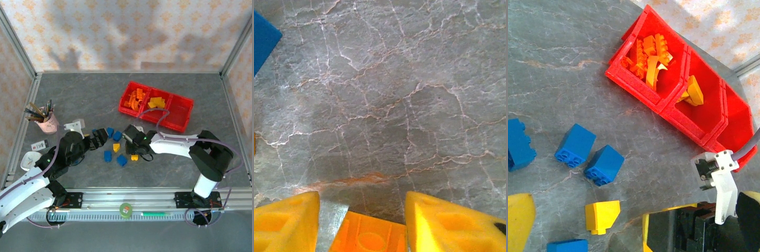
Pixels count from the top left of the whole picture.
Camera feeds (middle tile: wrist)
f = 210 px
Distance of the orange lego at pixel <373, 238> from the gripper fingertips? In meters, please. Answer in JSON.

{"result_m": 0.015}

